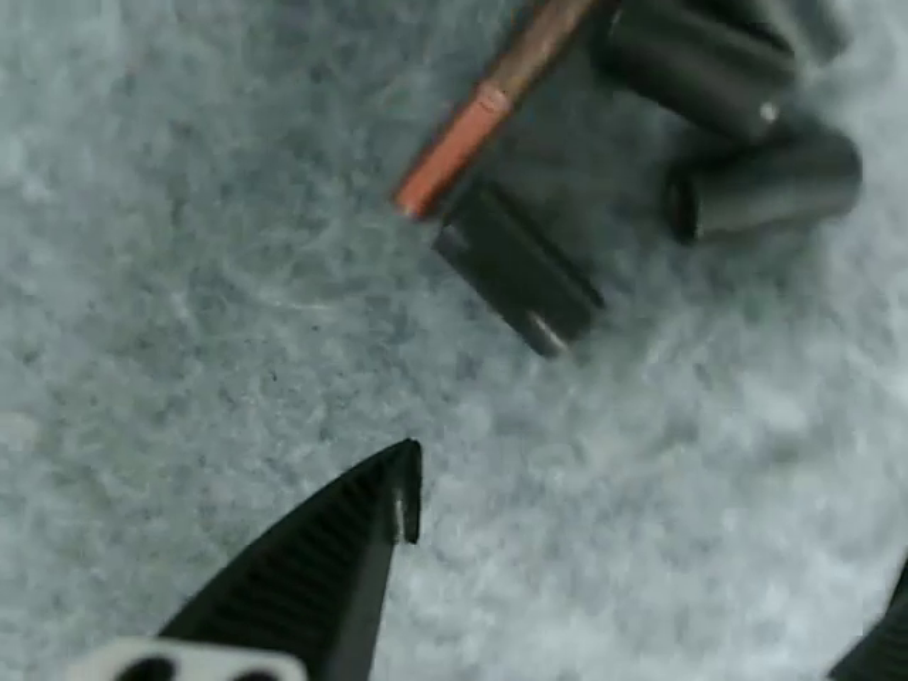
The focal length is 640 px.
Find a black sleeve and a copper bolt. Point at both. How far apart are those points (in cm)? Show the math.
Black sleeve: at (518, 270), depth ≈ 12.5 cm
Copper bolt: at (490, 100), depth ≈ 12.4 cm
Difference across the image ≈ 3.3 cm
Depth difference = 12.5 − 12.4 = 0.1 cm
Straight-line distance = √(difference across the image² + depth difference²) = √(3.3² + 0.1²) = 3.3 cm
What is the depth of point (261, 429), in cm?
13.9
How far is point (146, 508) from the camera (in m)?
0.140
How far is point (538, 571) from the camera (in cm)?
14.8
